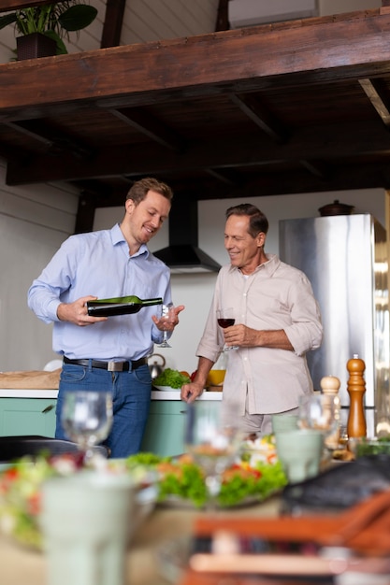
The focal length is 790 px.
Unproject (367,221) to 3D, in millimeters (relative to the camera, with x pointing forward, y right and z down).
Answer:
(5559, 1215, -505)

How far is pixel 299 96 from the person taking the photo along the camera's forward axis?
4613mm

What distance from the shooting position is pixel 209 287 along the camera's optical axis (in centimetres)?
671

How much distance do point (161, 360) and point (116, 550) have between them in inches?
204

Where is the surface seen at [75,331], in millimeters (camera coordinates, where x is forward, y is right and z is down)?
(3184, -484, 157)

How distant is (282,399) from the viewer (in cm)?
309

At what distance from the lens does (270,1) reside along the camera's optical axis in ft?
23.9

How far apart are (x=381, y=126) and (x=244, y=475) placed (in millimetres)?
4091

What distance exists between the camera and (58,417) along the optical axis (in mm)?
3121

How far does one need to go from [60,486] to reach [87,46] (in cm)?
596

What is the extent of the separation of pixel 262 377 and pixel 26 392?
137cm

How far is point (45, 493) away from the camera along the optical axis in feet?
2.45

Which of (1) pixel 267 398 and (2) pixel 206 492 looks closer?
(2) pixel 206 492

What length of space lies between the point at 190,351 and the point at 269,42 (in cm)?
365

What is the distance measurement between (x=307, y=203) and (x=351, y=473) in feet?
18.0

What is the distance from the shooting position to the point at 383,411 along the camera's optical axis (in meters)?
5.71

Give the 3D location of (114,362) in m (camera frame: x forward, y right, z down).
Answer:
(3.17, -0.32, 0.28)

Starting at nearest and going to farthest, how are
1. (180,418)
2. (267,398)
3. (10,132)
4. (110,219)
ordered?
1. (267,398)
2. (180,418)
3. (10,132)
4. (110,219)

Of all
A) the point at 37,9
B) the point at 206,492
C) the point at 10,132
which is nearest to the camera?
the point at 206,492

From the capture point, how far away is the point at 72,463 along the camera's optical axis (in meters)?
1.09

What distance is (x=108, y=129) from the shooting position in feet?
17.7

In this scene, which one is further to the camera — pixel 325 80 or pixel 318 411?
pixel 325 80

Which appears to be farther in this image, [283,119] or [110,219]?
[110,219]
